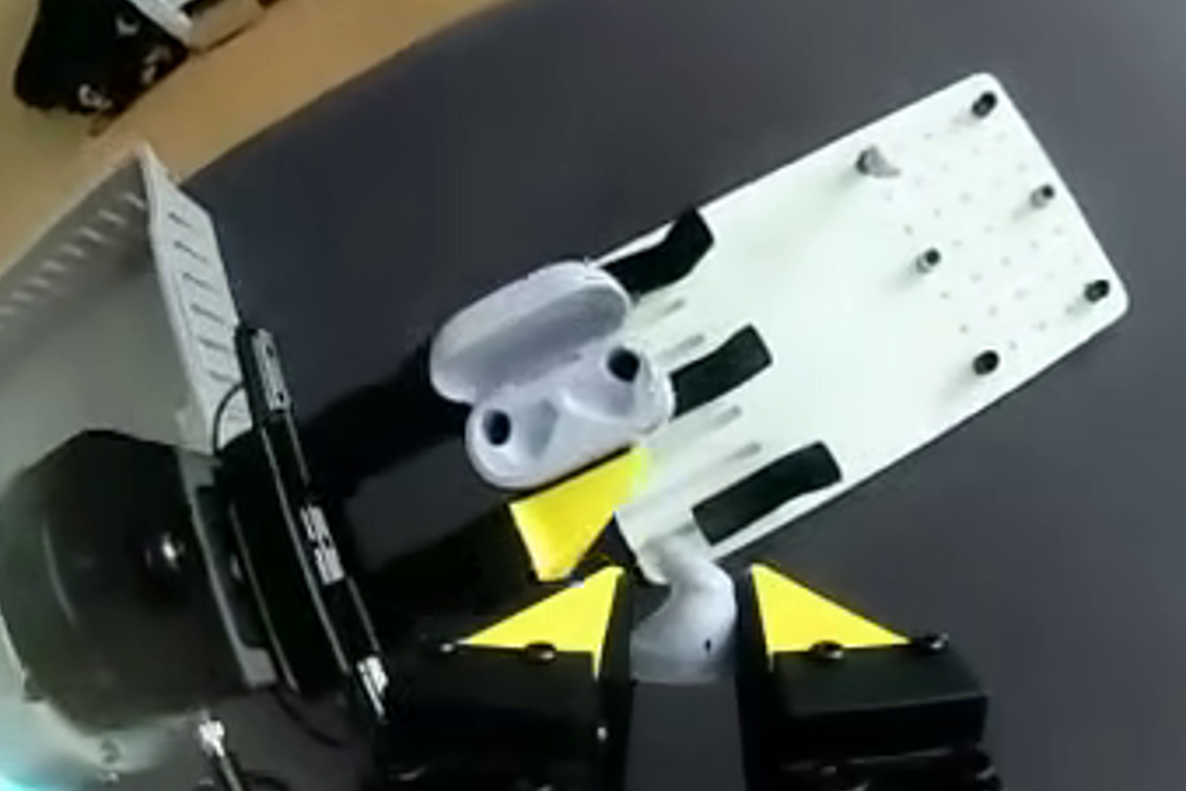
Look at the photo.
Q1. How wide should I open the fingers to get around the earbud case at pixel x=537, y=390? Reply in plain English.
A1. The physical width of the earbud case at pixel x=537, y=390 comes out to 42 millimetres.

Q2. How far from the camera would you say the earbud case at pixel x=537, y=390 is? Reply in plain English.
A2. The earbud case at pixel x=537, y=390 sits 167 millimetres from the camera.

